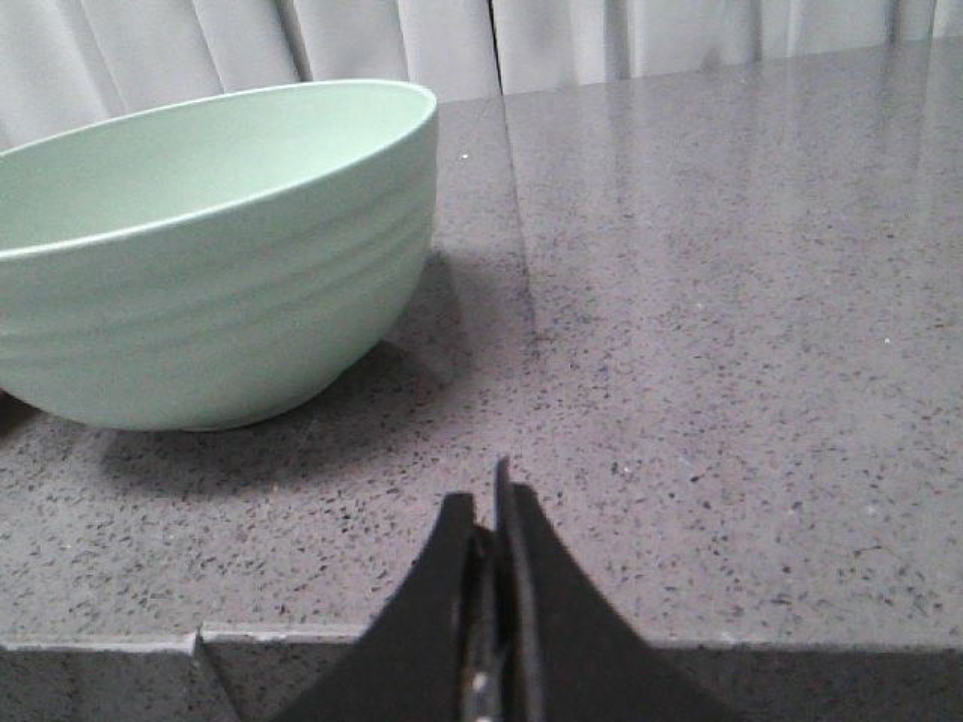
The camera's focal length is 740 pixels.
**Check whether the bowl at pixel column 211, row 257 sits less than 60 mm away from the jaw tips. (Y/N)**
N

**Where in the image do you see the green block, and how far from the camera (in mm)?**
green block not found

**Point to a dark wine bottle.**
dark wine bottle not visible

